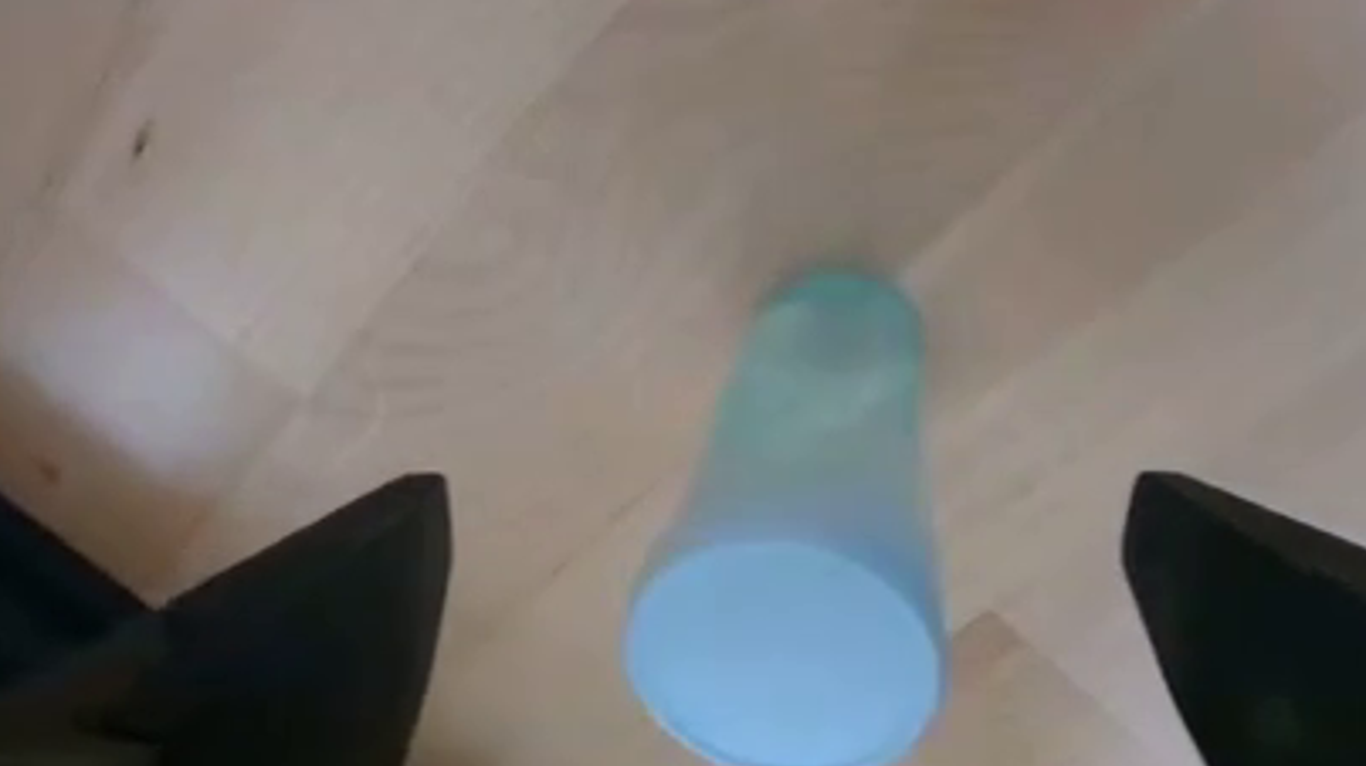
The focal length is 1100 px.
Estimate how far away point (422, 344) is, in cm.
15.7
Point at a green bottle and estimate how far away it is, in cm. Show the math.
Position in the image: (805, 533)
Endpoints: (663, 539), (927, 518)
Apparent size = sqrt((927 - 663)**2 + (539 - 518)**2) = 265 px
Actual size ~ 2.2 cm
Depth = focal length * actual size / apparent size = 1100 * 2.2 / 265 = 9.1 cm
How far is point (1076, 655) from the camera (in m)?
0.157
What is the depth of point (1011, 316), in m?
0.137
